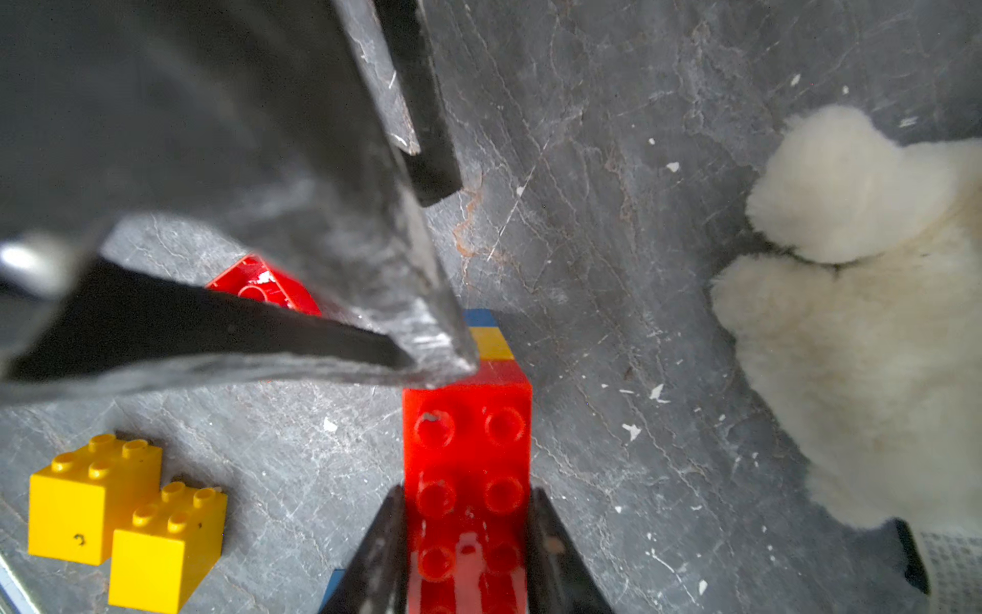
From the camera's view, does the yellow brick seen at column 93, row 484 add to the count of things on the gripper's right side?
A) no
B) yes
A
To tow the yellow brick seen at column 93, row 484 farther from the plush toy, which way should the robot drag it, left or right?
A) left
B) right
A
Which side of the plush toy would you tap to send it away from the middle of the picture, right or left?
A) right
B) left
B
